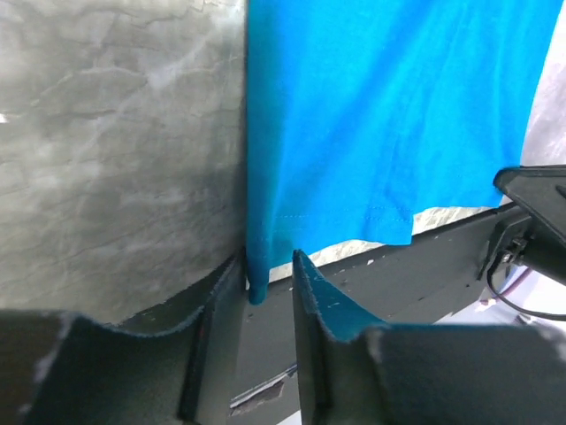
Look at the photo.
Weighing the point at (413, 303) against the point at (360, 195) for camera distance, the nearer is the point at (360, 195).
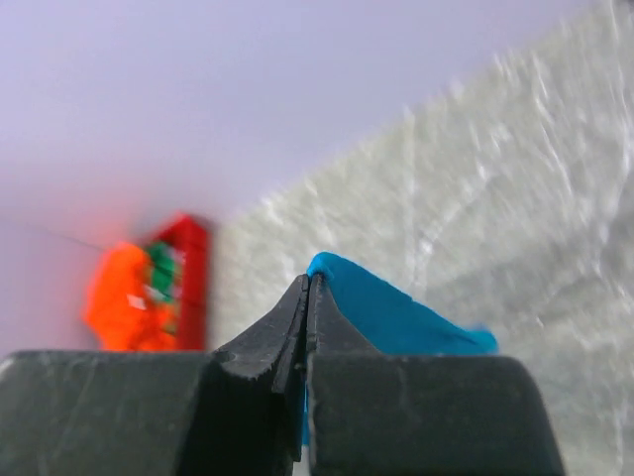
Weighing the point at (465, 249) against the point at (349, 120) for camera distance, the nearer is the point at (465, 249).
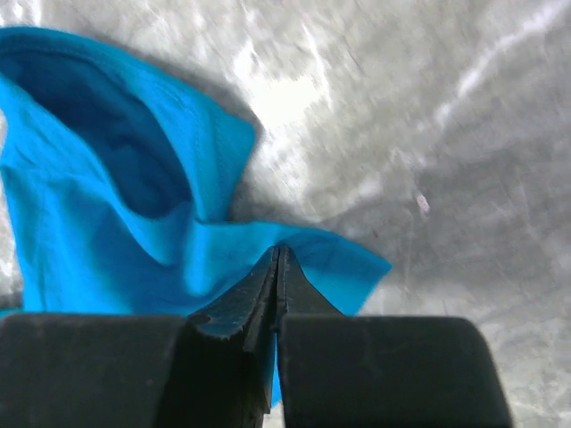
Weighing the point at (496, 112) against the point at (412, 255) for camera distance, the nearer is the point at (496, 112).
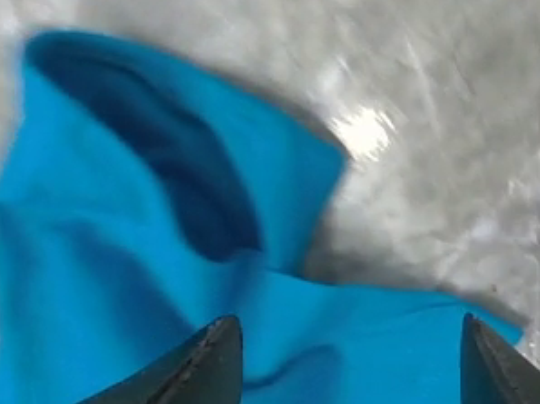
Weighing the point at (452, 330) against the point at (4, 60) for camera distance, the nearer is the point at (452, 330).
